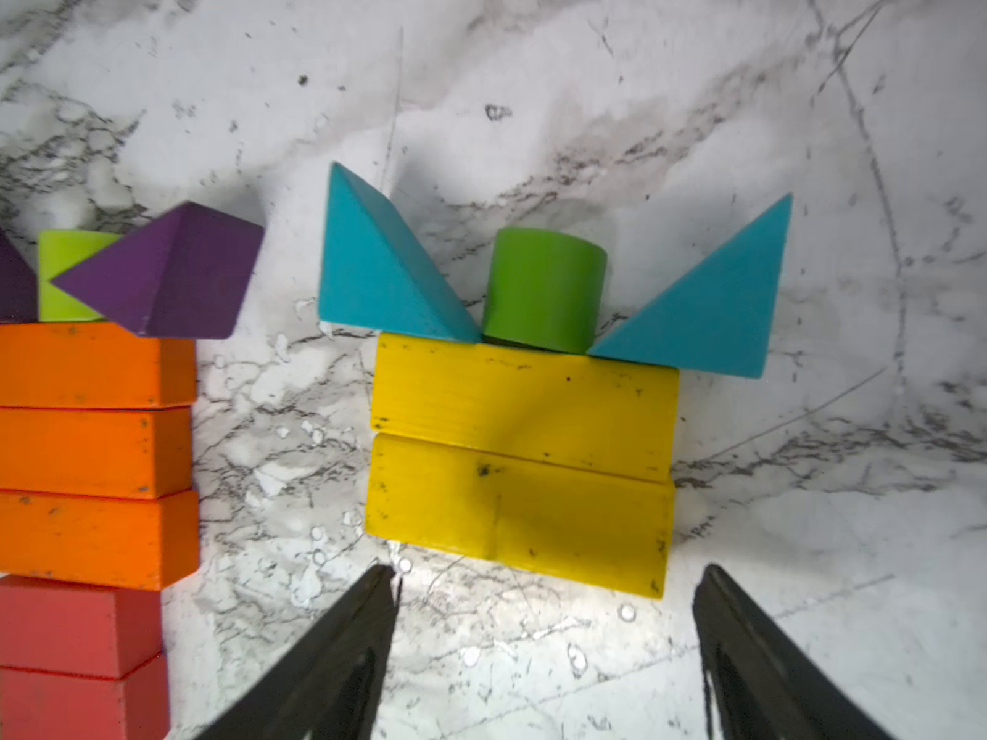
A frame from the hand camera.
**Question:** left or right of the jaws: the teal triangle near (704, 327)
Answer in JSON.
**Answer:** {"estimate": "right"}

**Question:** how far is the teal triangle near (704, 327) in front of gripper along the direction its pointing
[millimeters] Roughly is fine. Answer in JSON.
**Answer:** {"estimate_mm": 27}

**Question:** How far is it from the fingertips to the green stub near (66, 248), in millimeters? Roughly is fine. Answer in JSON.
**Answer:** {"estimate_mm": 198}

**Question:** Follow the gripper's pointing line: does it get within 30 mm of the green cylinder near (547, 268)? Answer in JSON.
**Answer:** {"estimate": false}

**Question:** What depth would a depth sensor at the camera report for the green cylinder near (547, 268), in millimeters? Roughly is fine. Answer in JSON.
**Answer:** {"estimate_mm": 116}

